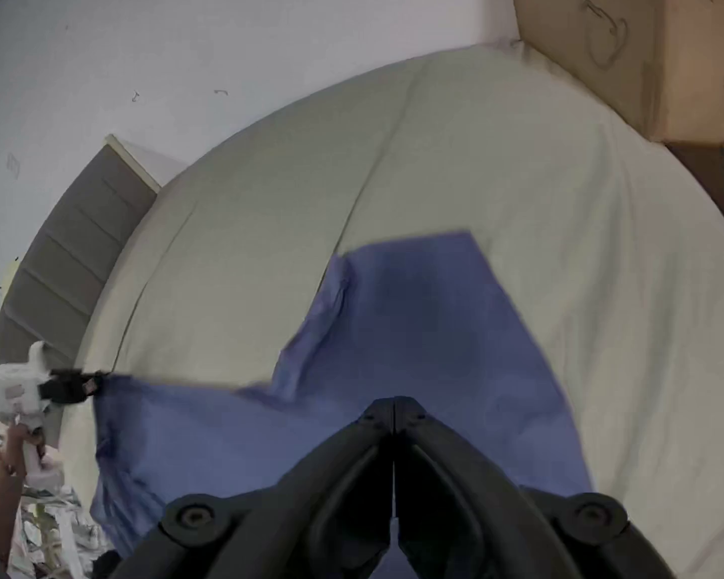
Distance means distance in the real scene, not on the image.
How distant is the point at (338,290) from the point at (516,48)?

0.729 m

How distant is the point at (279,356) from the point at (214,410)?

0.099 m

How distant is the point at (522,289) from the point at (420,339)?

0.089 m

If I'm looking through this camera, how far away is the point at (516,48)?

0.455 m

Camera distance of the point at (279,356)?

0.258 m

